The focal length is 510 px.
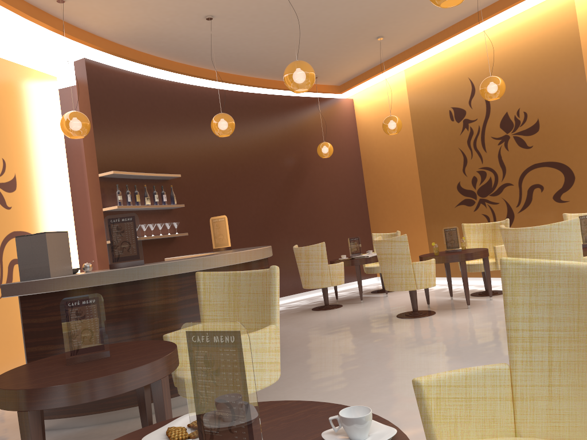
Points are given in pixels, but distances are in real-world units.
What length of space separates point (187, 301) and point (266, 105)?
19.7 ft

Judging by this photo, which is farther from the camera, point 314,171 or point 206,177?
point 314,171

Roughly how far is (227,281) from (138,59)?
4807mm

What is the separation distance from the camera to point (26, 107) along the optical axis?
6514 millimetres

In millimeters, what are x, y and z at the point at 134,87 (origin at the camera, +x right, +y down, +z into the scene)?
(-2276, -1898, 7300)

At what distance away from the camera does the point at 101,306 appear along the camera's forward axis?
2.64m

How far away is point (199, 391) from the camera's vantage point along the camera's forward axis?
1.16 meters

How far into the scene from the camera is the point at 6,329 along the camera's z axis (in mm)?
5801

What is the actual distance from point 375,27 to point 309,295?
15.8 ft

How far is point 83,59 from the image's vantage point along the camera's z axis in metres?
6.57

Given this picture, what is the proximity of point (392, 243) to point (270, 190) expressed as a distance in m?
3.60

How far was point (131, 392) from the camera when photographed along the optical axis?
3701mm

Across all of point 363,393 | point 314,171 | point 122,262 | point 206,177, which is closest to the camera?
point 363,393

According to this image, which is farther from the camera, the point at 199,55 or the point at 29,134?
the point at 199,55

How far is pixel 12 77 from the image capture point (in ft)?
20.9

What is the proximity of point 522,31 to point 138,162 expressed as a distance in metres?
5.73

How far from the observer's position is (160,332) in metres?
3.80

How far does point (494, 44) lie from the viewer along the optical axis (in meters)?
7.58

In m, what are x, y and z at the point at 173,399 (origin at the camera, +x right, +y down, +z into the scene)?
(-0.90, 1.35, 3.84)

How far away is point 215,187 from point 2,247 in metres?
3.33

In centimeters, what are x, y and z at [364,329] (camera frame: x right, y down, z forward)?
(82, 125, 583)

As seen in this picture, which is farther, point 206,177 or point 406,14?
point 206,177

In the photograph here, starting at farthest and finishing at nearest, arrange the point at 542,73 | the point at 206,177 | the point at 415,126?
the point at 415,126
the point at 206,177
the point at 542,73
